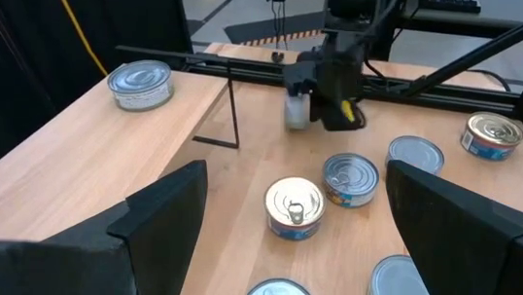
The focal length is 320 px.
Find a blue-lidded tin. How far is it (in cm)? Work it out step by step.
Location: (350, 179)
Edge pixels: (323, 180), (378, 180)
Size in the image = 378 − 323 = 55 px
Actual size ≈ 8.4 cm
Distance = focal length × actual size / size in the image = 320 × 8.4 / 55 = 48.9 cm
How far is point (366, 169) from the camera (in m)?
0.494
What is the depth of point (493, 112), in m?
0.636
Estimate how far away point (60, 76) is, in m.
1.717
